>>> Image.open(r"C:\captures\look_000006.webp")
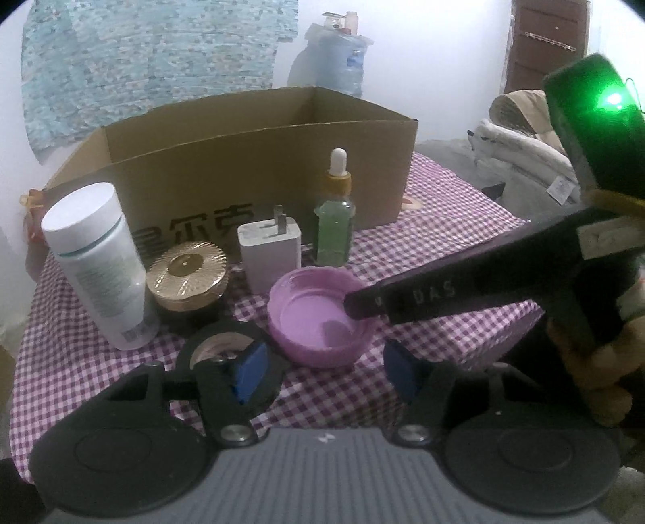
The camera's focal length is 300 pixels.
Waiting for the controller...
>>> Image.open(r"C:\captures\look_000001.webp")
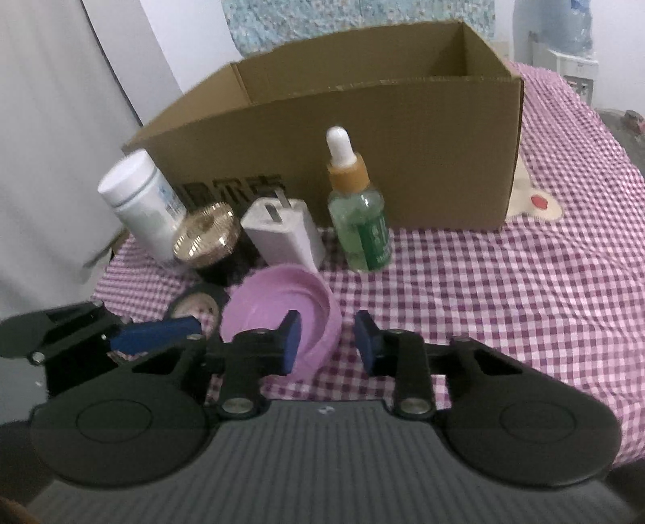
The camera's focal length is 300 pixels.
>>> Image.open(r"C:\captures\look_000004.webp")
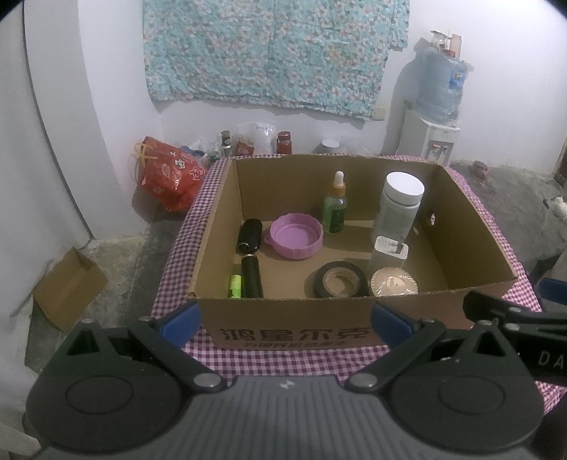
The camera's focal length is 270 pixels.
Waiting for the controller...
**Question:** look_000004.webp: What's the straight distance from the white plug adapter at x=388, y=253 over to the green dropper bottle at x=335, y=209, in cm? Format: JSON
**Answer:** {"estimate_cm": 11.0}

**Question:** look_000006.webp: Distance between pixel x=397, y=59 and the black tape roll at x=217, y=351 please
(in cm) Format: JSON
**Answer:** {"estimate_cm": 204.1}

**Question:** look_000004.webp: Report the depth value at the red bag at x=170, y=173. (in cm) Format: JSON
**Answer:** {"estimate_cm": 94.7}

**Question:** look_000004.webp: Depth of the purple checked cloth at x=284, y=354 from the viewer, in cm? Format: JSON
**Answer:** {"estimate_cm": 28.9}

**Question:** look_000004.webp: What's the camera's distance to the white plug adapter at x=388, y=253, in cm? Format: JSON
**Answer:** {"estimate_cm": 35.1}

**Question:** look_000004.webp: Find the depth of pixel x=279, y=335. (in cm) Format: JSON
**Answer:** {"estimate_cm": 26.3}

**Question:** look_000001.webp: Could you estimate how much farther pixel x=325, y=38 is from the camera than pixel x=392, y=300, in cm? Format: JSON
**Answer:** {"estimate_cm": 11.9}

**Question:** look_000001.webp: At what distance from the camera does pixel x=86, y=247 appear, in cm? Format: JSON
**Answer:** {"estimate_cm": 95.1}

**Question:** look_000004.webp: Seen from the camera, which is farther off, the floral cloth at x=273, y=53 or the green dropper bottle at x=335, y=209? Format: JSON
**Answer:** {"estimate": "floral cloth"}

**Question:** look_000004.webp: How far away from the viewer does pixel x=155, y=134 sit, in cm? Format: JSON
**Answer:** {"estimate_cm": 120.0}

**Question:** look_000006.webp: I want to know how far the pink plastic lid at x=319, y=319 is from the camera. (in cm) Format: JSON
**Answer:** {"estimate_cm": 19.5}

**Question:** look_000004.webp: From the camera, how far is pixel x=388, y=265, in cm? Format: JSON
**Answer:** {"estimate_cm": 35.9}

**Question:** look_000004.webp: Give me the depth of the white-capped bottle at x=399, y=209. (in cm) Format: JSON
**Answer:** {"estimate_cm": 35.1}

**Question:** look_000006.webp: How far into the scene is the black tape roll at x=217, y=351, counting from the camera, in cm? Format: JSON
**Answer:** {"estimate_cm": 17.6}

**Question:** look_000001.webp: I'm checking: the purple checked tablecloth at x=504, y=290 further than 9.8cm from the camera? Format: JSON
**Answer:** {"estimate": true}

